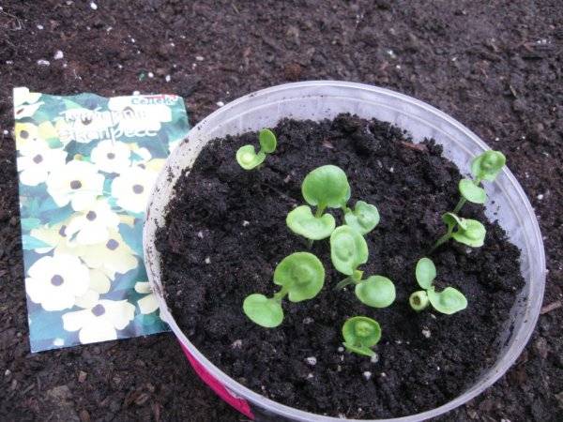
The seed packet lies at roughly 40.2cm from the camera.
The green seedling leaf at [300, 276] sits 31.1cm from the camera.
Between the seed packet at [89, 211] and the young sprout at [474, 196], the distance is 17.9cm.
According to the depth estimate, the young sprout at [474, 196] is 34.5cm from the camera.
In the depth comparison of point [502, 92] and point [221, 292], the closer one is point [221, 292].
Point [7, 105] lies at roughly 42.4cm from the camera.
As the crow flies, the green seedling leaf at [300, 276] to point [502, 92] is 20.5cm.
